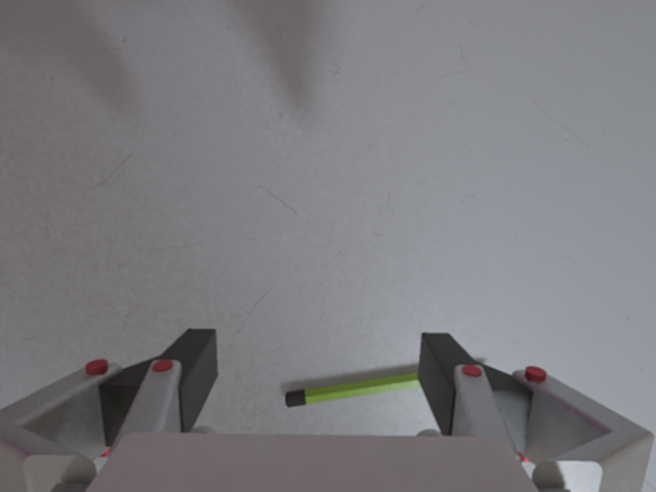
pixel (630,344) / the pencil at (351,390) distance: 160 mm.
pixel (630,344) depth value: 224 mm.
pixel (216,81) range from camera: 193 mm.
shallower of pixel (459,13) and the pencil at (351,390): Pixel (459,13).
